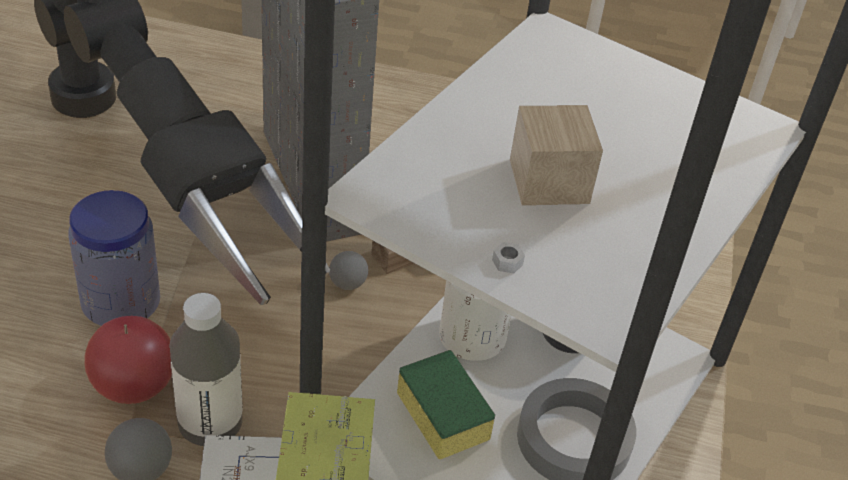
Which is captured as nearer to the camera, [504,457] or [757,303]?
[504,457]

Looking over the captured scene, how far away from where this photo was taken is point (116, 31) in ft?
3.73

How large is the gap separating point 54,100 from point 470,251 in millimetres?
714

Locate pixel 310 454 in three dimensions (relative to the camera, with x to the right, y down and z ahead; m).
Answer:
(-0.083, 0.157, 0.875)

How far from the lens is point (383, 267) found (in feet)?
4.07

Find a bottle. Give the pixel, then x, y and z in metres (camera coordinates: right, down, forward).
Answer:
(206,372), at (-0.182, 0.111, 0.997)

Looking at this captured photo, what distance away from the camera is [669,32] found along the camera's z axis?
2816 millimetres

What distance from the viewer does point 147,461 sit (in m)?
1.00

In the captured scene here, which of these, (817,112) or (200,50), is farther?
(200,50)

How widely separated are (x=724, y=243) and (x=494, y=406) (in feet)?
1.07

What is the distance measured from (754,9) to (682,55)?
2.25 m

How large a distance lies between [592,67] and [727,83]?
419mm

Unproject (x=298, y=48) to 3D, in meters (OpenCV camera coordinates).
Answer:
(-0.121, -0.184, 1.149)

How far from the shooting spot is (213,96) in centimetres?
142.6

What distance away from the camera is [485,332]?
1.12 meters

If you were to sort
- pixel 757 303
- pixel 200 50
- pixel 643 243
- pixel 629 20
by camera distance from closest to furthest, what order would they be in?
pixel 643 243, pixel 200 50, pixel 757 303, pixel 629 20

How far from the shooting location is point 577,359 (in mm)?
1168

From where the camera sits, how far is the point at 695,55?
9.048ft
